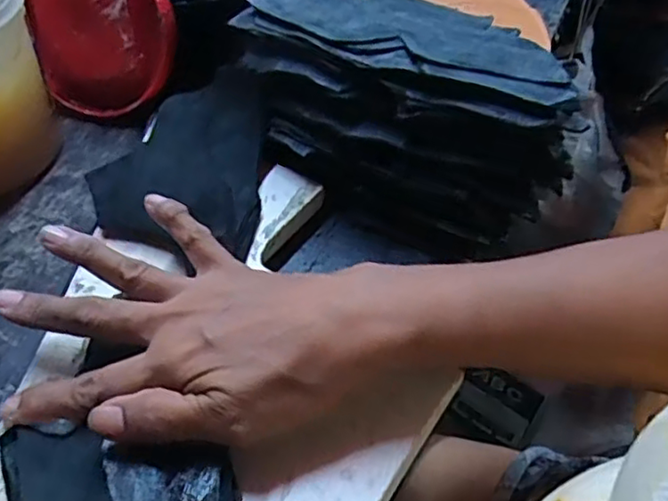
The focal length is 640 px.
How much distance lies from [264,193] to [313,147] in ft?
0.139

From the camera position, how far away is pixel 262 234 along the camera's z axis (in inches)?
14.98

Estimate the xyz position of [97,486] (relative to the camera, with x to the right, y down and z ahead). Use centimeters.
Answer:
(-9.8, 9.7, 26.3)

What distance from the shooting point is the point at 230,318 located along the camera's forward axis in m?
0.277

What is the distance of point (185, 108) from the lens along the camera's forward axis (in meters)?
0.433

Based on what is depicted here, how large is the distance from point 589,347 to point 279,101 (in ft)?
0.755

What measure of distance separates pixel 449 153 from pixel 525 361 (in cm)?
12.3

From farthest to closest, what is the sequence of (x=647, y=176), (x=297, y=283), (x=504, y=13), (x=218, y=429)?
1. (x=647, y=176)
2. (x=504, y=13)
3. (x=297, y=283)
4. (x=218, y=429)

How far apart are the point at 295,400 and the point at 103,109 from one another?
12.54 inches

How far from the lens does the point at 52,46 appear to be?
1.530 ft

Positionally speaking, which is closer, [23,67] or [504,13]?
[23,67]

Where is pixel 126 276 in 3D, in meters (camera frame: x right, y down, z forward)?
(-0.100, 0.013, 0.305)

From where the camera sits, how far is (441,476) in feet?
1.186

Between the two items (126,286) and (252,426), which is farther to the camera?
(126,286)

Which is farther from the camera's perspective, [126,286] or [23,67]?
[23,67]

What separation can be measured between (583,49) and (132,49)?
110.5cm

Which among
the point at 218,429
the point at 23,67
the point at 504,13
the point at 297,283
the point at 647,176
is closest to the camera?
the point at 218,429

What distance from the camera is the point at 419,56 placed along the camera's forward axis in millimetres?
351

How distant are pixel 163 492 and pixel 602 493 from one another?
17.9cm

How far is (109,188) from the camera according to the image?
1.255 feet

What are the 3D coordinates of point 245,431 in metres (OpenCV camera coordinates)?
(-0.036, 0.074, 0.260)

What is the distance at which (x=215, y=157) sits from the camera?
15.76 inches

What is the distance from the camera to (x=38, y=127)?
1.455ft
